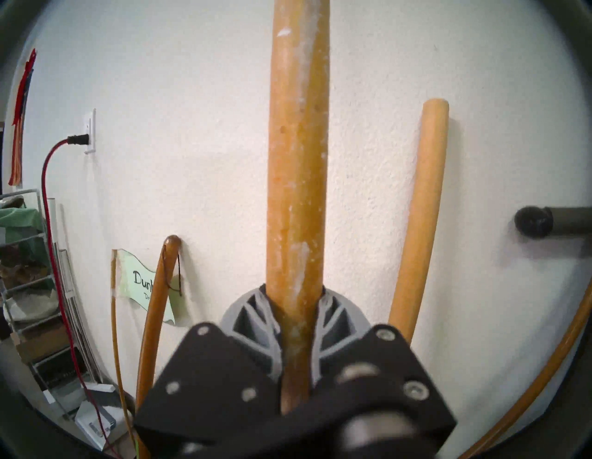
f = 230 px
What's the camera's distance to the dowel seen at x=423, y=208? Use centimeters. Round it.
~23 cm
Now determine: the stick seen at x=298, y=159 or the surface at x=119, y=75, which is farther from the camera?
the surface at x=119, y=75
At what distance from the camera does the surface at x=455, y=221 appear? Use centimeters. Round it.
~26 cm
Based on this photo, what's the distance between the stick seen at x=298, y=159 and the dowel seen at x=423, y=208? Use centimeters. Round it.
~20 cm
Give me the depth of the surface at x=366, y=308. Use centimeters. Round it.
~33 cm
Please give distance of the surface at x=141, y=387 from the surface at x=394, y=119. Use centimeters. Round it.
~60 cm
